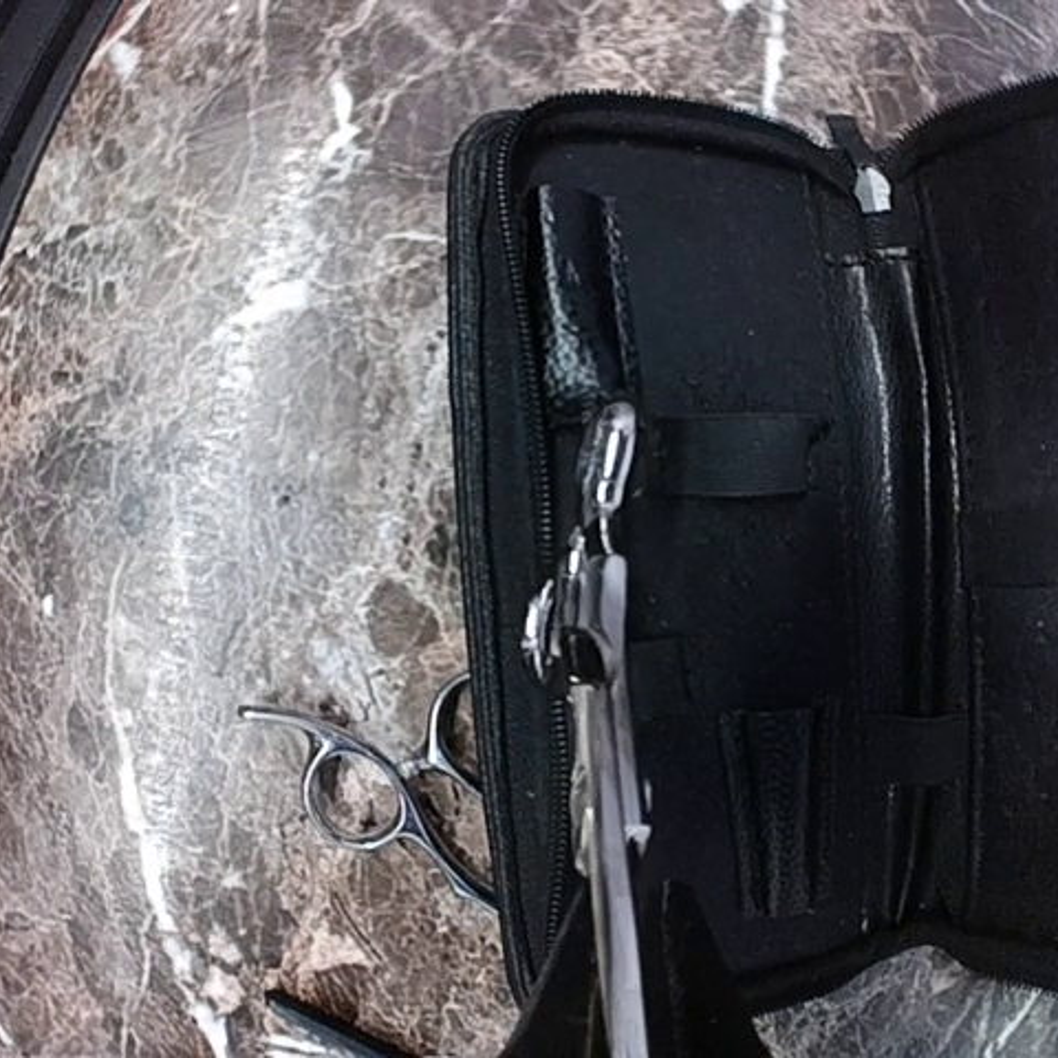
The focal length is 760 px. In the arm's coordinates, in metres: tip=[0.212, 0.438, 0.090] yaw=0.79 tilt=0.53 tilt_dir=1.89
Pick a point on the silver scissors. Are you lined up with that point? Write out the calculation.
Silver scissors: at (331, 743)
Where the gripper would land: (565, 791)
Error right in the image ≈ -0.050 m
Error up in the image ≈ 0.007 m
Image right, in the arm's axes = (cos(yaw), sin(yaw)) = (cos(0.79), sin(0.79)) = (0.704, 0.710)
Image up, in the arm's axes = (-sin(yaw), cos(yaw)) = (-0.710, 0.704)
Move = error right × image right + error up × image up = -0.050 × (0.704, 0.710) + 0.007 × (-0.710, 0.704) = (-0.040, -0.031) m
Target = tip + move = (0.212, 0.438) + (-0.040, -0.031) = (0.172, 0.407) m
Length of the move = √((-0.040)² + (-0.031)²) = 0.051 m
Lined up (within 0.02 m)? 0.051 ≥ 0.02, so no
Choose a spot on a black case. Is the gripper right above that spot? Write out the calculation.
Black case: at (977, 673)
Where the gripper would land: (565, 791)
Error right in the image ≈ 0.100 m
Error up in the image ≈ 0.019 m
Image right, in the arm's axes = (cos(yaw), sin(yaw)) = (cos(0.79), sin(0.79)) = (0.704, 0.710)
Image up, in the arm's axes = (-sin(yaw), cos(yaw)) = (-0.710, 0.704)
Move = error right × image right + error up × image up = 0.100 × (0.704, 0.710) + 0.019 × (-0.710, 0.704) = (0.057, 0.084) m
Target = tip + move = (0.212, 0.438) + (0.057, 0.084) = (0.269, 0.522) m
Length of the move = √(0.057² + 0.084²) = 0.102 m
Lined up (within 0.02 m)? 0.102 ≥ 0.02, so no
